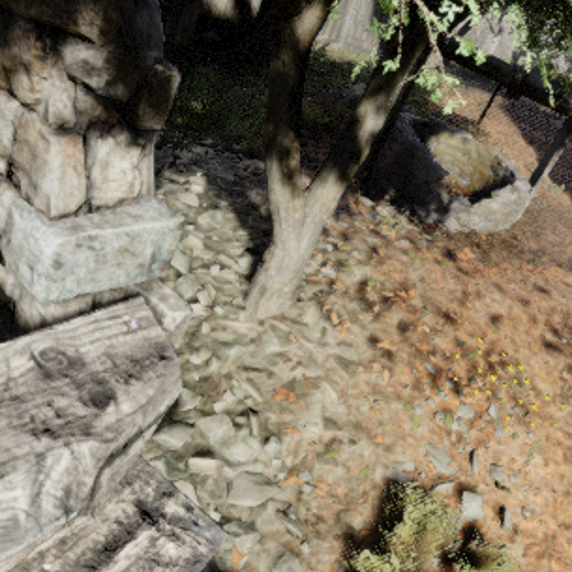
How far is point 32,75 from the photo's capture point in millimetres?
2802

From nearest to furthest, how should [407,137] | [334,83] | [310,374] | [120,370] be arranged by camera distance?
[120,370], [310,374], [407,137], [334,83]

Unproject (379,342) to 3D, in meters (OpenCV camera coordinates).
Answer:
(0.73, 0.41, 4.52)

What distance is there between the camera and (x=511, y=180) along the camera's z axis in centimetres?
736

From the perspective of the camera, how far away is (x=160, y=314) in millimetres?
3546

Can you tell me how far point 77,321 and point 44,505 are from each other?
0.47 m

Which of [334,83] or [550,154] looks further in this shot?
[334,83]

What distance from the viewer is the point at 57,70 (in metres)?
2.77

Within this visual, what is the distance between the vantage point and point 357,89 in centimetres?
978

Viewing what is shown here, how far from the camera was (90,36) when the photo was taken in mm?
2591

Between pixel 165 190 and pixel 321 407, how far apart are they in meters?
2.52

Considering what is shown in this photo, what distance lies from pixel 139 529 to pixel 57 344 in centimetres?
55

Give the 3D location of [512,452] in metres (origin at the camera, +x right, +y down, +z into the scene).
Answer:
(1.73, 1.25, 4.46)

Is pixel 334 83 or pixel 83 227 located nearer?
pixel 83 227

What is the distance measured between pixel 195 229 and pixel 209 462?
85.8 inches

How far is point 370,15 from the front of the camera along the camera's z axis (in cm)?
1909

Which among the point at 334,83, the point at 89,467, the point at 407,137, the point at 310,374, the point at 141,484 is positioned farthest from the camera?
the point at 334,83

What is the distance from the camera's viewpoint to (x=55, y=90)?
280 cm

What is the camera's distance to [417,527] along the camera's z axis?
12.2 ft

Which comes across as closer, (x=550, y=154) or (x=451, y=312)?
(x=451, y=312)

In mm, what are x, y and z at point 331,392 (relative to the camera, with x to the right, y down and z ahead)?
(348, 729, 4303)

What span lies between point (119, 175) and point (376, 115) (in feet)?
5.40

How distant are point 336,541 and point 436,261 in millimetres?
2729
